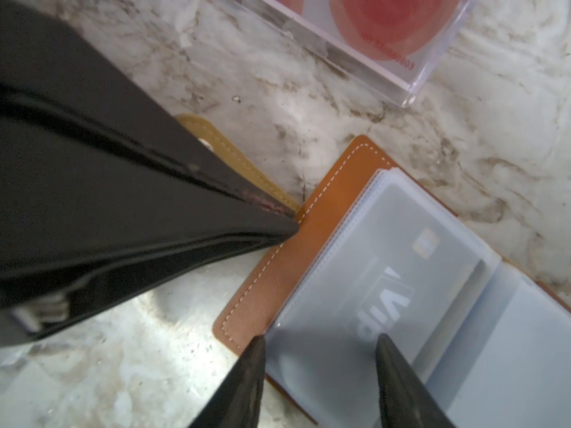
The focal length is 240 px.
### Once the picture is rotated 180 degrees, which would have the smaller top-origin y pixel value, the yellowish strap at pixel <221, 144> or the grey card at pixel <384, 293>?
the grey card

### Were the photo reflected across its horizontal midline, where would the grey card at pixel <384, 293> end up, right or left?
right

### Should a stitched panorama frame go on the right or left edge to reveal more space on the side of the gripper opposite the yellowish strap at pixel <221, 144>?
right

### To bring the grey card at pixel <384, 293> into the middle of the view after focusing on the yellowish strap at pixel <221, 144>, should I tell the operator to pan right or left?
right

